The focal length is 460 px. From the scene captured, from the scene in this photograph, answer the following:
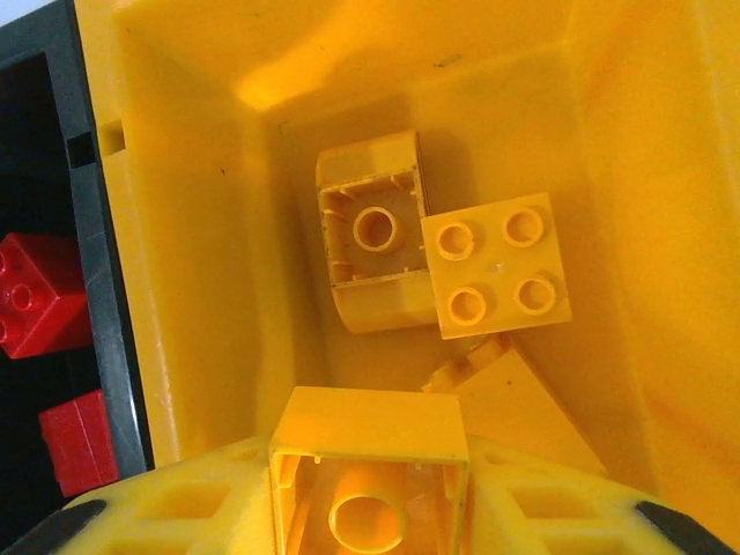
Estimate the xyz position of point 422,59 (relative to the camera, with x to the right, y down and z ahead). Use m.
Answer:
(0.016, -0.067, 0.138)

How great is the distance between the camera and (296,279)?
0.152 meters

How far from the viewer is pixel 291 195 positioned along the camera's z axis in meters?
0.162

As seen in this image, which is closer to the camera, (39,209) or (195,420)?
(195,420)

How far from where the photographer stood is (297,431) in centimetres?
7.7

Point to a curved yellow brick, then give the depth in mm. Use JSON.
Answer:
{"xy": [370, 226], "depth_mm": 141}

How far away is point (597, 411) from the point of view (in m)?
0.139

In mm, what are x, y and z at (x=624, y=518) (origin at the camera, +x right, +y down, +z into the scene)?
(34, 31, 60)

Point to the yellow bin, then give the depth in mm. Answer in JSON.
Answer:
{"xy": [198, 231], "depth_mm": 108}

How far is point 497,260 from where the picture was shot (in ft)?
0.361

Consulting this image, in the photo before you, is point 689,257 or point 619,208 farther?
point 619,208

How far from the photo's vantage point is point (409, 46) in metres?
0.129

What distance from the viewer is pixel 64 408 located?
0.517 feet

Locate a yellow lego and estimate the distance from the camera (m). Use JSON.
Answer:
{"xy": [370, 444], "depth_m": 0.075}

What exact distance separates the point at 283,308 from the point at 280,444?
2.70 inches

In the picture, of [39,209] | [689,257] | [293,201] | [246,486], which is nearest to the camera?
[246,486]

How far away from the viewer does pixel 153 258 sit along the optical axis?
0.094 meters

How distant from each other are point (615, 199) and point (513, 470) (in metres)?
0.089

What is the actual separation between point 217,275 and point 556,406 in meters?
0.091

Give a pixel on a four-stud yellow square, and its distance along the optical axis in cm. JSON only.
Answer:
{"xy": [496, 272], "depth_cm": 11.0}

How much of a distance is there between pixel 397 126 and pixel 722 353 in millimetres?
112
